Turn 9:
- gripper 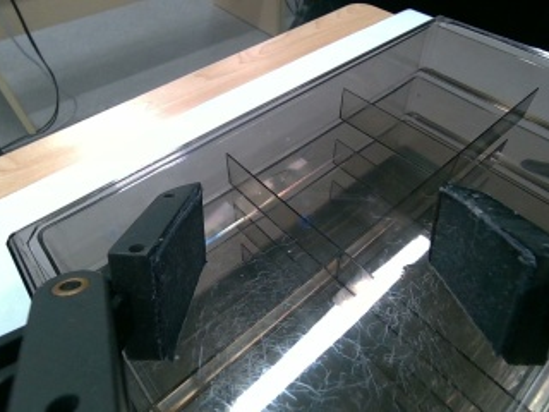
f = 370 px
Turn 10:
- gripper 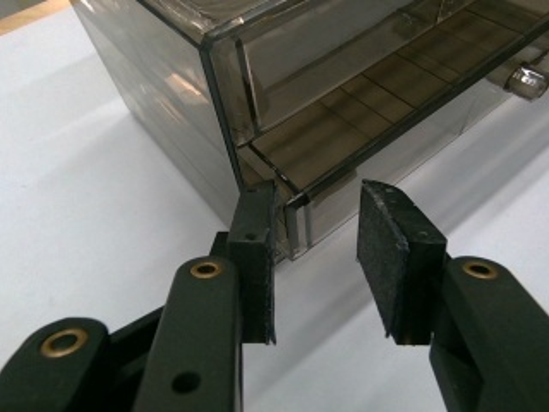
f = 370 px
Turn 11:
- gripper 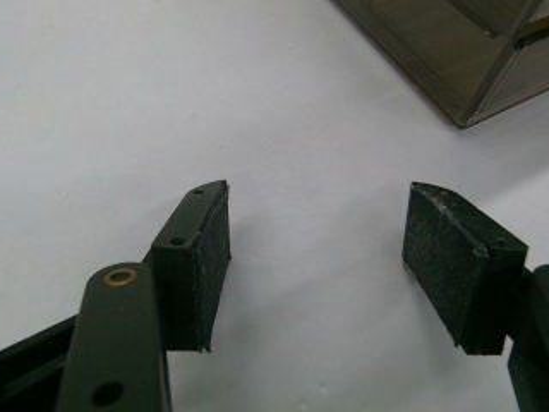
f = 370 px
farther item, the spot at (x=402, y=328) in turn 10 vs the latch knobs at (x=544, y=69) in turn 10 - The latch knobs at (x=544, y=69) in turn 10.
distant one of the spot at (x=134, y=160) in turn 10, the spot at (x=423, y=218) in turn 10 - The spot at (x=134, y=160) in turn 10.
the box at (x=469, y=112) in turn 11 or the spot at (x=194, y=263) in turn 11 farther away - The box at (x=469, y=112) in turn 11.
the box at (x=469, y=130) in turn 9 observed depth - 0.20 metres.
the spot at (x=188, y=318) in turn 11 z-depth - 0.07 metres.
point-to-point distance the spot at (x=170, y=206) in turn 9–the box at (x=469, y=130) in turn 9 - 0.18 metres.
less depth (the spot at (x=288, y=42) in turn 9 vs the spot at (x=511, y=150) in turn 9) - The spot at (x=511, y=150) in turn 9.
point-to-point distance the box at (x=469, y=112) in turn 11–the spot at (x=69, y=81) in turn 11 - 0.15 metres.
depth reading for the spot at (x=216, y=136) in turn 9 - 0.15 metres.
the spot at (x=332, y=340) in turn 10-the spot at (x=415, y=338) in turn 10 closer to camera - The spot at (x=415, y=338) in turn 10.
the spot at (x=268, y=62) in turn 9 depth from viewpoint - 0.41 metres.
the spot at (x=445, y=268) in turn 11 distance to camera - 0.08 metres.
